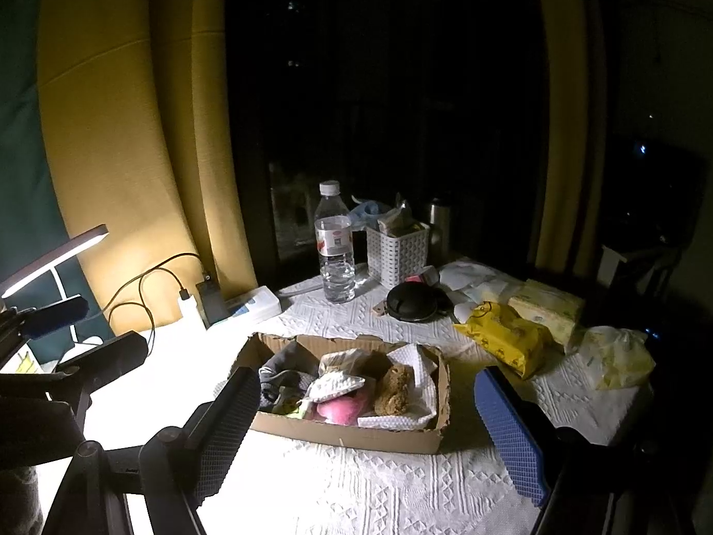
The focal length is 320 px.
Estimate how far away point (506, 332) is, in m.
0.433
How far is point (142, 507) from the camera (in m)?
0.230
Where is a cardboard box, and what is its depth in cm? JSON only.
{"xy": [261, 346], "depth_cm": 42.8}
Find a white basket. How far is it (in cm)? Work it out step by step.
Position in the image: (393, 259)
Opposite edges: (367, 258), (427, 254)
Size in pixels = sqrt((427 - 367)^2 + (258 - 254)^2) = 60 px
Actual size ≈ 12.2 cm
Depth = focal length * actual size / size in pixels = 320 * 12.2 / 60 = 65.1 cm
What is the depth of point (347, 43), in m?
0.519
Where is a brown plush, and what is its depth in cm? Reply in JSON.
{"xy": [393, 388], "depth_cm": 36.1}
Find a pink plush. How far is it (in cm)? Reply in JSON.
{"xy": [344, 409], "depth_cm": 35.2}
